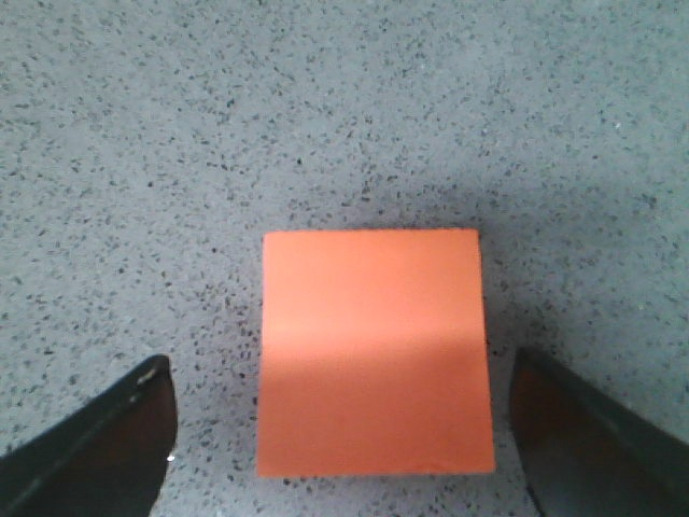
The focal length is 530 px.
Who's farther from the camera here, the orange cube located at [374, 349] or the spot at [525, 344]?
spot at [525, 344]
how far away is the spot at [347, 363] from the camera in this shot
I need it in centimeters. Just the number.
13.7
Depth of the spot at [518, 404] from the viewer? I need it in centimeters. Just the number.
11.1
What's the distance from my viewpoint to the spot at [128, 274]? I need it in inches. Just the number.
8.1
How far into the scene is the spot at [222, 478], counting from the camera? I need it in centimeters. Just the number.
18.5
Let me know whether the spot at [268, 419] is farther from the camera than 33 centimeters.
no
